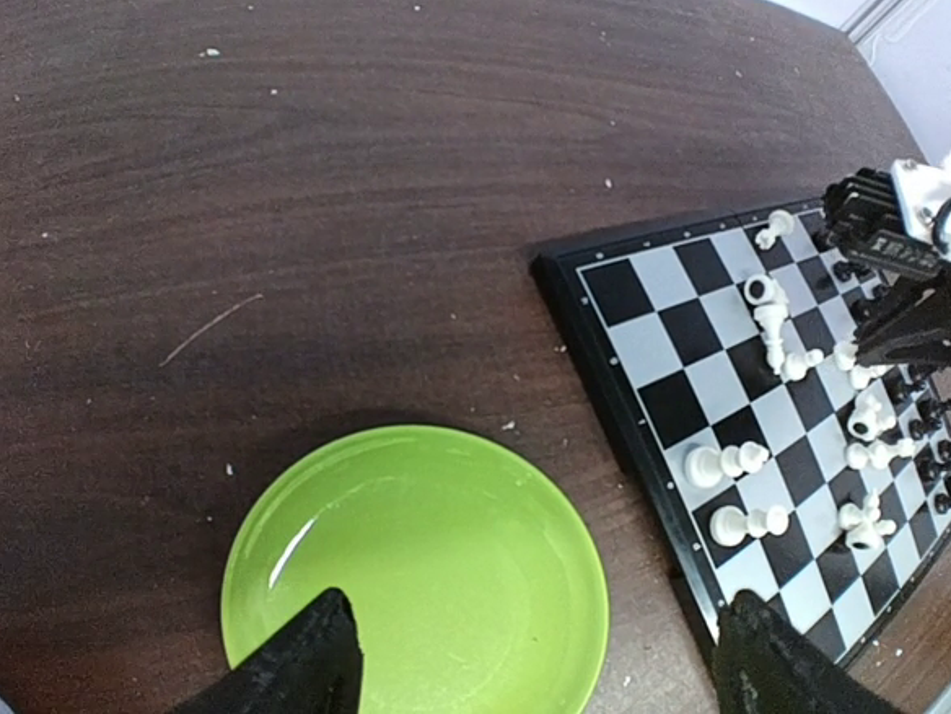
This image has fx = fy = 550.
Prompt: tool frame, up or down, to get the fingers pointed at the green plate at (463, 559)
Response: Shift down.

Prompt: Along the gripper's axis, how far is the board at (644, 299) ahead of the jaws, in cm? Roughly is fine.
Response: That'd be 19 cm.

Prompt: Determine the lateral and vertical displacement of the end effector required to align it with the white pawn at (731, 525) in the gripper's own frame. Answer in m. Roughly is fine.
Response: The gripper should go 0.09 m right and 0.09 m down.

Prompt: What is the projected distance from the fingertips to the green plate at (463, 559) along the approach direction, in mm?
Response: Estimated 90 mm.

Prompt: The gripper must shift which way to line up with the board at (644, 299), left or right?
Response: The answer is right.

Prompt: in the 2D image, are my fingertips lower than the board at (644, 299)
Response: Yes.

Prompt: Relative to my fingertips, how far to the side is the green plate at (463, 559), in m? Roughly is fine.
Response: Best guess: 0.03 m left.

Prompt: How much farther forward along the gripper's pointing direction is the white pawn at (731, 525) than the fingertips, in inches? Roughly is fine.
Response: 4 in from the fingertips.

